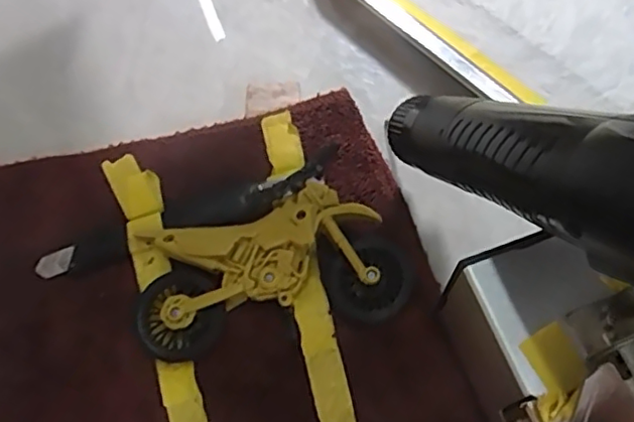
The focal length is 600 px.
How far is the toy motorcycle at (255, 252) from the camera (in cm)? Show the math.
Edge pixels: (136, 328), (381, 216)
True size ~ 12.1 cm
Size in the image = sqrt((381 - 136)**2 + (328 - 216)**2) = 269 px
Distance from the camera = focal length * true size / size in the image = 600 * 12.1 / 269 = 27.0 cm
